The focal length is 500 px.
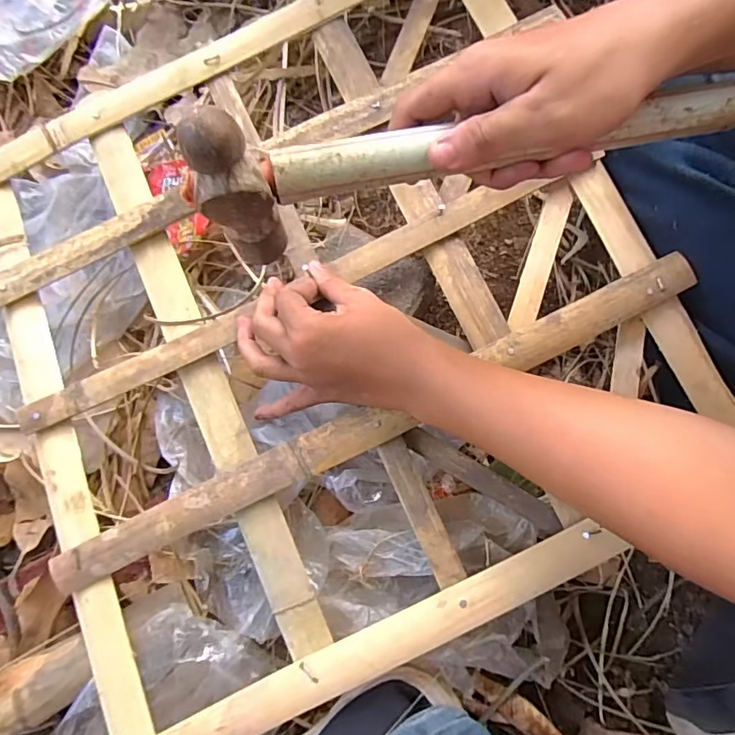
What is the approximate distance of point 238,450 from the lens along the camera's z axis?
1.269 feet

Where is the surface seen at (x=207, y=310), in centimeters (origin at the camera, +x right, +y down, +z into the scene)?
(-14.5, -5.3, 45.9)

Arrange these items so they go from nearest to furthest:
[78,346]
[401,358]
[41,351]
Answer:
[401,358]
[41,351]
[78,346]

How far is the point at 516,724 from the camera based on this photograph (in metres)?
0.386

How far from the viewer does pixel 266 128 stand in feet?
1.608

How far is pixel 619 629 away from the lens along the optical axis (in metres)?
0.418

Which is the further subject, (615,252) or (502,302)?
(502,302)

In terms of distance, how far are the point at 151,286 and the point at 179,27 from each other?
1.071ft

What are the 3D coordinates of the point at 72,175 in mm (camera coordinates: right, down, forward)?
(-288, -190, 494)

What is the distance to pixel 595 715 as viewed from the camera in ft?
1.310

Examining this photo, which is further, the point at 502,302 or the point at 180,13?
the point at 180,13

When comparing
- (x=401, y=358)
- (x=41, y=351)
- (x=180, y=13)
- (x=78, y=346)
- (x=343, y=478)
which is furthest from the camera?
(x=180, y=13)

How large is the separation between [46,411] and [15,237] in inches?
6.32

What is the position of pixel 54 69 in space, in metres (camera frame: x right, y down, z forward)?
(-0.368, -0.355, 0.591)

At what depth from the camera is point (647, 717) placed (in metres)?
0.385

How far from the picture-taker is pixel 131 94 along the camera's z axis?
0.437 m

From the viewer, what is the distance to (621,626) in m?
0.419

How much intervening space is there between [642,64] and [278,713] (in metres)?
0.435

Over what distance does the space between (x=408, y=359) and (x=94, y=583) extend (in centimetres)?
29.0

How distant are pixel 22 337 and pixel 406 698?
416 mm

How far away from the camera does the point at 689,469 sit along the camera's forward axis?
24.5 centimetres

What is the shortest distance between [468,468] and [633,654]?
218mm

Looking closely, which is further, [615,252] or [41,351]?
[41,351]
